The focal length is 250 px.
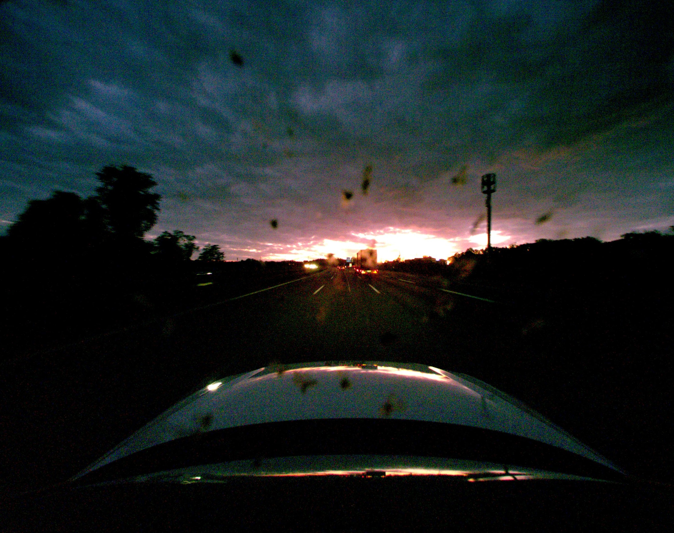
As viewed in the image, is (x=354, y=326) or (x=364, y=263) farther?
(x=364, y=263)

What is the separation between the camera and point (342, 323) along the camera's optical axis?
6797 millimetres

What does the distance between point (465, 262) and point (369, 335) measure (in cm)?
4188

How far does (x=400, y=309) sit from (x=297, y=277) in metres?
27.2

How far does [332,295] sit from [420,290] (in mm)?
5178

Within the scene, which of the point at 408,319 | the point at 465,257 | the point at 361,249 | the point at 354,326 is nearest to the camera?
the point at 354,326

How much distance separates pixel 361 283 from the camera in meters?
22.4

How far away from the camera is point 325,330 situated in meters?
5.97

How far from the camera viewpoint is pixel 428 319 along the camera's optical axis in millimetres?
6852

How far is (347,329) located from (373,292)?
8262mm

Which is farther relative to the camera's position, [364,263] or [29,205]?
[29,205]

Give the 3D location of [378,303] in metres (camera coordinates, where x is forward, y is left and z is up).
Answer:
(10.07, -1.47, -1.53)

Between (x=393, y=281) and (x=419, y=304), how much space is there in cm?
1324

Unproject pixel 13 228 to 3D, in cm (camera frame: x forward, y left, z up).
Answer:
(5699, 7426, 824)

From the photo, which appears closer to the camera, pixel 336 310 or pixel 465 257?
pixel 336 310

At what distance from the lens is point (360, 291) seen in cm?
1551

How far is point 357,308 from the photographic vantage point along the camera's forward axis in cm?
894

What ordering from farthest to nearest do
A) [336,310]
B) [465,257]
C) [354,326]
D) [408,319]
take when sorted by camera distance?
[465,257], [336,310], [408,319], [354,326]

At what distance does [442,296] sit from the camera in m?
11.7

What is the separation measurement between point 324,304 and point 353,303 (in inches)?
47.7

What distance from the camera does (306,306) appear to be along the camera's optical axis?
32.1 ft

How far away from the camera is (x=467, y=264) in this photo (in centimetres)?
4103

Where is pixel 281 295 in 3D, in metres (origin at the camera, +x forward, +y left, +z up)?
(14.13, 3.37, -1.67)
